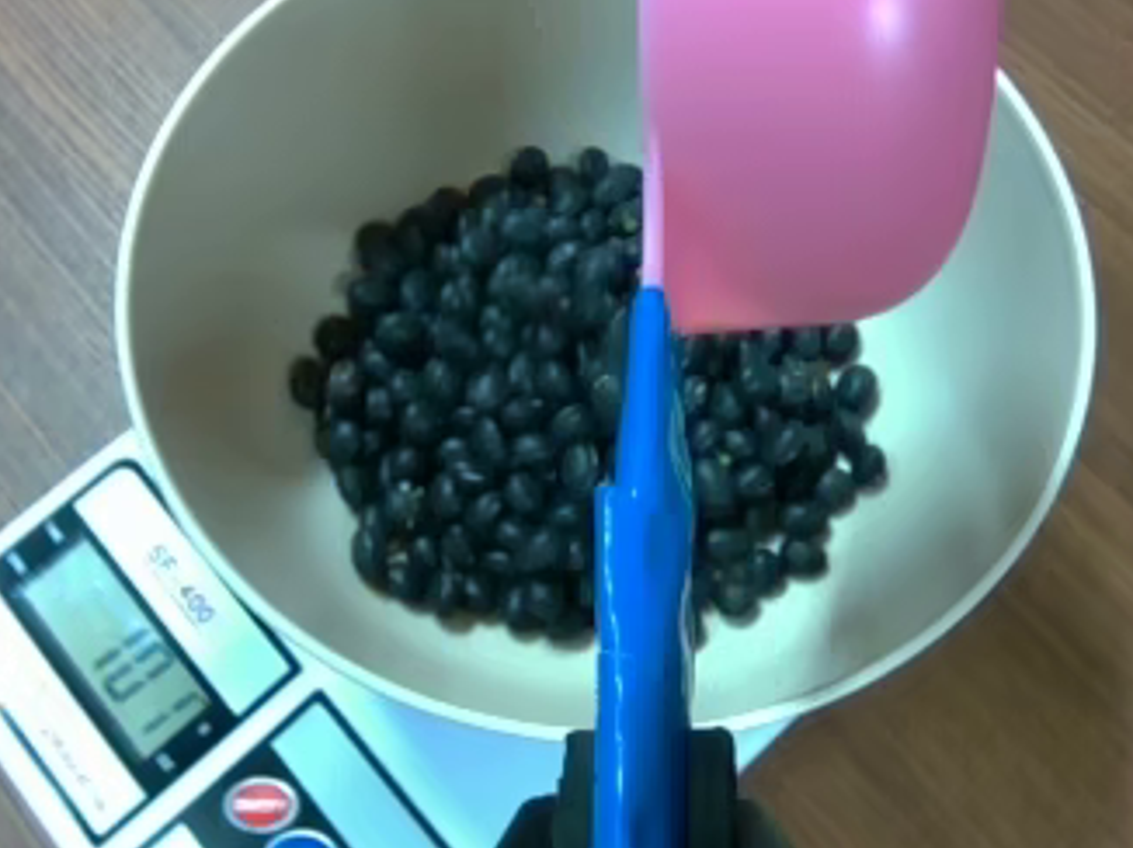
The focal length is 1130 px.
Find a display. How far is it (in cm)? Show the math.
Position in the image: (133, 675)
Edges: (79, 675), (152, 623)
Size in the image = √((152 - 79)² + (675 - 623)²) = 90 px
Real size ≈ 1.9 cm
Depth = focal length × real size / size in the image = 1130 × 1.9 / 90 = 23.9 cm
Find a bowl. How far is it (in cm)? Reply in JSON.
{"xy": [436, 57], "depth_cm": 24.3}
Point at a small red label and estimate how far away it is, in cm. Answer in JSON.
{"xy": [258, 804], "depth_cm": 23.6}
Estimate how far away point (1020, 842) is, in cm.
25.8
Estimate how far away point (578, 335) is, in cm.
23.6
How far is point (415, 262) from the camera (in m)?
0.246
